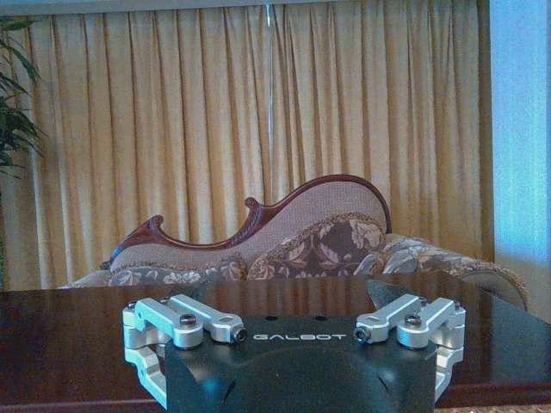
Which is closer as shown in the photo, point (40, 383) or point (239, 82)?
point (40, 383)

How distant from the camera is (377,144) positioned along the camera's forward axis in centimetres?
246.9

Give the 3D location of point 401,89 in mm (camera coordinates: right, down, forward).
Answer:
(955, -876, 2459)

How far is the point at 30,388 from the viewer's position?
0.405 m

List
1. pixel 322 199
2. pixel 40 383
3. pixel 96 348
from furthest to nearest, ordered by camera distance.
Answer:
1. pixel 322 199
2. pixel 96 348
3. pixel 40 383

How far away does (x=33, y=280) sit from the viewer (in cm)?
246.8

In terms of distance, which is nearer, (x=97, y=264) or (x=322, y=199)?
(x=322, y=199)

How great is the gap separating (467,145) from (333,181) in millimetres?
1245

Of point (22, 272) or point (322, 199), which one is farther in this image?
point (22, 272)

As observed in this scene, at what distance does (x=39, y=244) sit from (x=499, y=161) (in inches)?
124.21

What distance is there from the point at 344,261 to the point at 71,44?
2.425m

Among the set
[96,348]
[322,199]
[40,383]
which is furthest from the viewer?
[322,199]

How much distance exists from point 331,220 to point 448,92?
61.38 inches

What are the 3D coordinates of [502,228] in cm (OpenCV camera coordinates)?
(139.0, 11.8, 200.8)

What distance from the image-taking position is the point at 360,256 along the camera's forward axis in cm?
164.6

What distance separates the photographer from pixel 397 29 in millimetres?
2435

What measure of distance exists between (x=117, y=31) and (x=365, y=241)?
2.255 metres

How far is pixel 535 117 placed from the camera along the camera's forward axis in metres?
1.715

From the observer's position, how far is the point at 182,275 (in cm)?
172.5

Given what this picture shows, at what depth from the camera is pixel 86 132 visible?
243.4 centimetres

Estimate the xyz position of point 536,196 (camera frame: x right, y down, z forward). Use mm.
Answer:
(1372, -64, 1724)

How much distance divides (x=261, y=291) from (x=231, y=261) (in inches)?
42.10

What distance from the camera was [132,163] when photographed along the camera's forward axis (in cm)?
245.5
